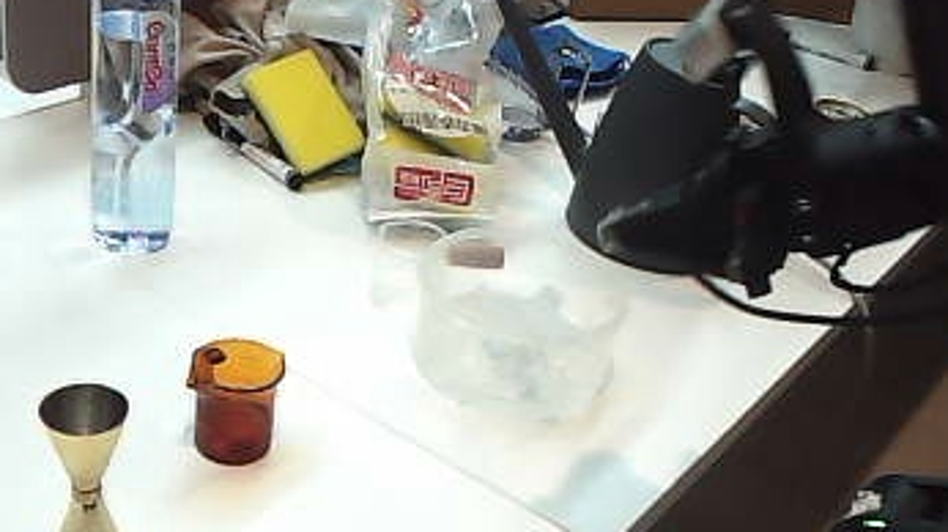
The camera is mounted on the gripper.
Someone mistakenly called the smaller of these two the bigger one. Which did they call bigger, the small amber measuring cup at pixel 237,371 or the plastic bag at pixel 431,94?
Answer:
the small amber measuring cup
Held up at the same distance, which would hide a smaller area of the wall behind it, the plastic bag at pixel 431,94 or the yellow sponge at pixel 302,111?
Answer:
the yellow sponge
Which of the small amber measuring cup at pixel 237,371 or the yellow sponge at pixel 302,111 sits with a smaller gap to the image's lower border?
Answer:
the small amber measuring cup
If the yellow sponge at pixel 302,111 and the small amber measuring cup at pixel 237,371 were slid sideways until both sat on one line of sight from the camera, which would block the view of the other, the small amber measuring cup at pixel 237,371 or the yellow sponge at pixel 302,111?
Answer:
the small amber measuring cup
